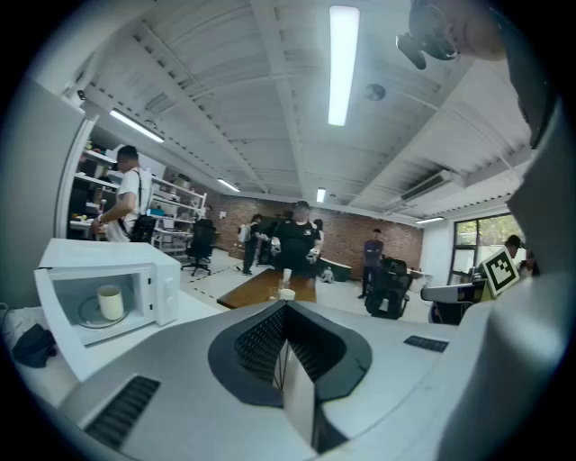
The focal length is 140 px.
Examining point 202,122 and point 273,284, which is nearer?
point 273,284

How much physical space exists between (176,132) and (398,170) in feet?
15.64

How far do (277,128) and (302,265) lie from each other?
7.210 ft

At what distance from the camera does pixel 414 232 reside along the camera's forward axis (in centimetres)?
417.1

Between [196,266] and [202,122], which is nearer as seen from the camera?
[202,122]

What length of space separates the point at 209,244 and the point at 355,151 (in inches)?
141.00

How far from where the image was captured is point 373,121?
135.6cm

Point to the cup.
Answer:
(110, 302)

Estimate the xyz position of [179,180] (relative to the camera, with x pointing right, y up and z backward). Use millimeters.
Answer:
(-2933, 1384, -2973)

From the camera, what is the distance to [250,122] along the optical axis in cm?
186.4

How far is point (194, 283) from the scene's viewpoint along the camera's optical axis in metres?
2.21

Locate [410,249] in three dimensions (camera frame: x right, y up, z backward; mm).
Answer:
(4647, -688, -4146)

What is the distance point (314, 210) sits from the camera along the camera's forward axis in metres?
4.84

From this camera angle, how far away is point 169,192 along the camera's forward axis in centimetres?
293.3

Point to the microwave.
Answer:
(152,270)

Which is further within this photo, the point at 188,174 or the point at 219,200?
the point at 219,200

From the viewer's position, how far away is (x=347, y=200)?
4547mm

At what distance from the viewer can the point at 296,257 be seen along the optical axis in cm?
166.0

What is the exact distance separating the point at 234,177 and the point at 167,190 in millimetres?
2267
